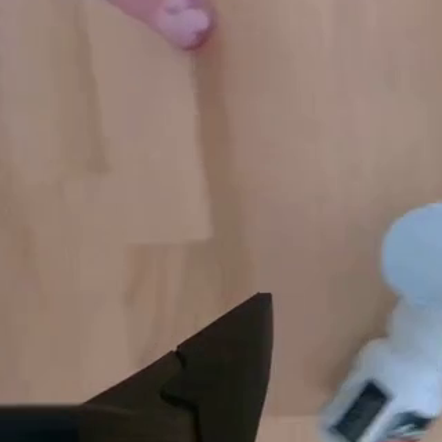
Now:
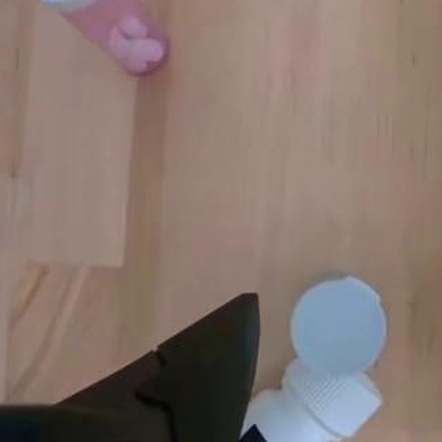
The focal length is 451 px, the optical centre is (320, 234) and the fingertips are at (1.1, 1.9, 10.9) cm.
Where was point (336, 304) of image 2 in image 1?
[427, 231]
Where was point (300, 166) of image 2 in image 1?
[366, 104]
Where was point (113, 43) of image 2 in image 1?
[161, 21]
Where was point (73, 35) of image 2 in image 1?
[124, 18]
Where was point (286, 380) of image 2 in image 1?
[393, 326]
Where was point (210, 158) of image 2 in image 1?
[274, 115]
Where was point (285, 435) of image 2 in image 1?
[403, 382]
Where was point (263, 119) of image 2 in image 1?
[319, 65]
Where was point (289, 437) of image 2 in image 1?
[407, 383]
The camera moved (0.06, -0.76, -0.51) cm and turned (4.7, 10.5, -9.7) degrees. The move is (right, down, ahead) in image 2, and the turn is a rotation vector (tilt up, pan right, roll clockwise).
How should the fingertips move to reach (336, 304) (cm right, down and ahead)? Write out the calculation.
In image 1: (427, 231)
Lens distortion: small
With the camera's turn undone = (427, 231) rotated by (-4.7, -10.5, 9.7) degrees = (339, 278)
Disparity in y = 278 − 304 = -26 px
Pixels from centre = 278 − 234 = 44 px
Depth = (focal length × move down − pixels from centre × move ahead) / disparity = (451 × (-0.76) − 44 × (-0.51)) / (-26) = (-342.76 − (-22.44)) / (-26) = -320.32 / (-26) = 12.3 cm
Right of the camera = (x − centre x) × depth / focal length = (336 − 320) × 12.3 / 451 = 0.4 cm
Down from the camera = (y − centre y) × depth / focal length = (304 − 234) × 12.3 / 451 = 1.9 cm
Offset = (right, down, depth) − fingertips = (0.4, 1.9, 12.3) − (1.1, 1.9, 10.9) = (-0.7, 0.0, 1.4) cm
Between the fingers? maybe
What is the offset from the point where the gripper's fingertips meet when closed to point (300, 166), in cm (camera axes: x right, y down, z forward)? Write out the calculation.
In image 1: (366, 104)
Lens distortion: small
With the camera's turn undone = (366, 104) rotated by (-4.7, -10.5, 9.7) degrees = (301, 146)
Disparity in y = 146 − 166 = -20 px
Pixels from centre = 146 − 234 = -88 px
Depth = (focal length × move down − pixels from centre × move ahead) / disparity = (451 × (-0.76) − (-88) × (-0.51)) / (-20) = (-342.76 − 44.88) / (-20) = -387.64 / (-20) = 19.4 cm
Right of the camera = (x − centre x) × depth / focal length = (300 − 320) × 19.4 / 451 = -0.9 cm
Down from the camera = (y − centre y) × depth / focal length = (166 − 234) × 19.4 / 451 = -2.9 cm
Offset = (right, down, depth) − fingertips = (-0.9, -2.9, 19.4) − (1.1, 1.9, 10.9) = (-2.0, -4.8, 8.5) cm
Between the fingers? no
